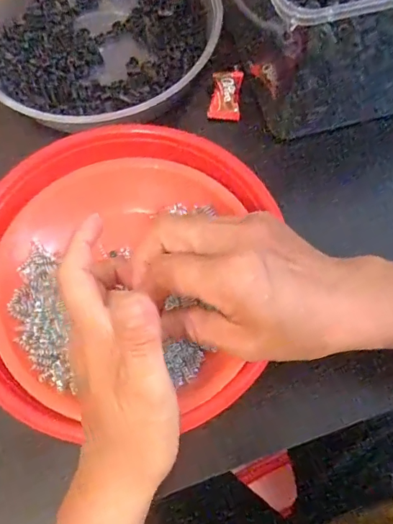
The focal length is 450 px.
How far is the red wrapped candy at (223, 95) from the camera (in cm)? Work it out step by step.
Opposite edges: (227, 71), (222, 120)
Physical size ≈ 4.4 cm
Apparent size = √((227 − 222)² + (120 − 71)²) = 49 px
Distance from the camera = focal length × physical size / apparent size = 450 × 4.4 / 49 = 40.4 cm
